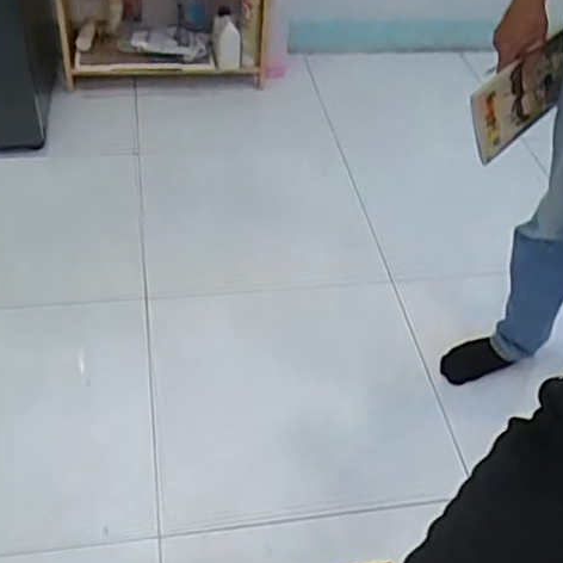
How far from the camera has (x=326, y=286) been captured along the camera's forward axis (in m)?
1.88

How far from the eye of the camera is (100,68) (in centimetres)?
240.3

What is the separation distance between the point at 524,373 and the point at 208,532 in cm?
75.9

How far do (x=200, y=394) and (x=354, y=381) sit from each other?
375mm

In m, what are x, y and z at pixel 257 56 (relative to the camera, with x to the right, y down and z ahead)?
(-0.088, -0.815, 2.710)

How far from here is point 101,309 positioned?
5.483 feet

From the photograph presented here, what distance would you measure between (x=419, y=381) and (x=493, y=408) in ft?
0.73

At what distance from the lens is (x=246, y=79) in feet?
8.76

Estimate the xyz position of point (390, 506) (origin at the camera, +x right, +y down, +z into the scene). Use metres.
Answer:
(0.212, 0.436, 1.448)

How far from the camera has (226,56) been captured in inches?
103.95

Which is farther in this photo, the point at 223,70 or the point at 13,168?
the point at 223,70

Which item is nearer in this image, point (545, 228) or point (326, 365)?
point (545, 228)

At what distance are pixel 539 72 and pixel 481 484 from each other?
1074mm

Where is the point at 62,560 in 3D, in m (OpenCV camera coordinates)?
(-0.369, 0.470, 1.267)

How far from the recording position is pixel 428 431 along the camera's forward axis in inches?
62.79

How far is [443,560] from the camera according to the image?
0.36 metres

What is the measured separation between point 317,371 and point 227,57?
4.386 feet

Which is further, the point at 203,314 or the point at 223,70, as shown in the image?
the point at 223,70

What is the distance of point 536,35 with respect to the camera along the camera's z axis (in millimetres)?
1215

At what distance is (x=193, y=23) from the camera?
9.139 ft

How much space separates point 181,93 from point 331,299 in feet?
3.10

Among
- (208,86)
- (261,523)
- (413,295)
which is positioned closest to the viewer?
(261,523)

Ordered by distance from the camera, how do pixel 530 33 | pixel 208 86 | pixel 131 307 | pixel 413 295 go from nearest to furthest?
pixel 530 33, pixel 131 307, pixel 413 295, pixel 208 86
